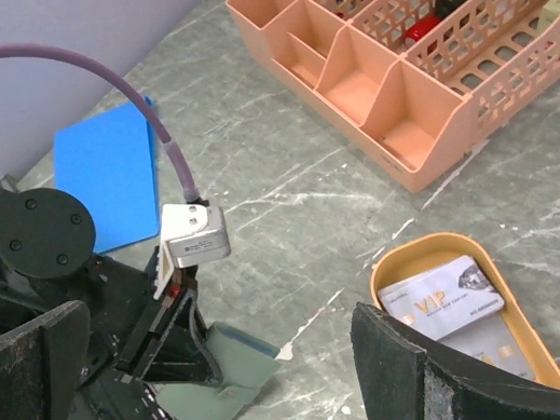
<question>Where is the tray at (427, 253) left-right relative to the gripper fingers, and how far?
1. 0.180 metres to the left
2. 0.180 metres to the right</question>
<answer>2. 0.180 metres to the right</answer>
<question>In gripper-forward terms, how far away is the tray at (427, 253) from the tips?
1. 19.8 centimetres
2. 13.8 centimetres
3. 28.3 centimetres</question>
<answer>1. 19.8 centimetres</answer>
